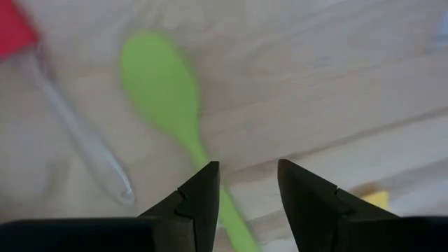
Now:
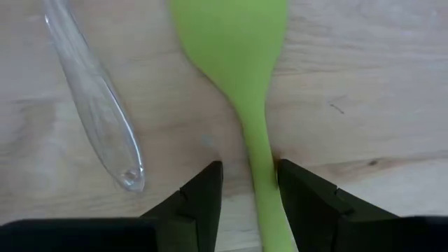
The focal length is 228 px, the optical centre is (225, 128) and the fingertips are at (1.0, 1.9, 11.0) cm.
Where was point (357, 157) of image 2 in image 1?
[274, 157]
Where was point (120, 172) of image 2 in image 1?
[117, 194]
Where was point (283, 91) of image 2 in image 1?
[208, 125]
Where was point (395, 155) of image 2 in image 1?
[300, 150]
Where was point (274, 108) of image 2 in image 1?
[205, 137]
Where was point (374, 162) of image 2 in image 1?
[289, 156]
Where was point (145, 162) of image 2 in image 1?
[132, 186]
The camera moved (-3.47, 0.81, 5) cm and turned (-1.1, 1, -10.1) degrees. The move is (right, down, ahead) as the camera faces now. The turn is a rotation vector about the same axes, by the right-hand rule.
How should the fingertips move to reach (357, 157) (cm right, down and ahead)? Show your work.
Match in image 1: (274, 157)
Lens distortion: small
Without the rotation = (274, 157) rotated by (1.1, -1, 10.1) degrees = (264, 160)
Shift in x = 264 - 357 = -93 px
Pixels from centre = 264 - 225 = 39 px
Depth = (focal length * move right - pixels from centre * move ahead) / shift = (228 * (-3.47) - 39 * 5) / (-93) = (-791.16 - 195) / (-93) = -986.16 / (-93) = 10.6 cm
Right of the camera = (x - centre x) * depth / focal length = (357 - 225) * 10.6 / 228 = 6.1 cm
Down from the camera = (y - centre y) * depth / focal length = (157 - 128) * 10.6 / 228 = 1.3 cm
Offset = (right, down, depth) - fingertips = (6.1, 1.3, 10.6) - (1.0, 1.9, 11.0) = (5.1, -0.6, -0.4) cm
Between the fingers? no
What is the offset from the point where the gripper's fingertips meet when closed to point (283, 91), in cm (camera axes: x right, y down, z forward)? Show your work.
Match in image 1: (208, 125)
Lens distortion: small
Without the rotation = (208, 125) rotated by (1.1, -1, 10.1) degrees = (205, 117)
Shift in x = 205 - 283 = -78 px
Pixels from centre = 205 - 225 = -20 px
Depth = (focal length * move right - pixels from centre * move ahead) / shift = (228 * (-3.47) - (-20) * 5) / (-78) = (-791.16 - (-100)) / (-78) = -691.16 / (-78) = 8.9 cm
Right of the camera = (x - centre x) * depth / focal length = (283 - 225) * 8.9 / 228 = 2.3 cm
Down from the camera = (y - centre y) * depth / focal length = (91 - 128) * 8.9 / 228 = -1.4 cm
Offset = (right, down, depth) - fingertips = (2.3, -1.4, 8.9) - (1.0, 1.9, 11.0) = (1.3, -3.3, -2.1) cm
Between the fingers? no
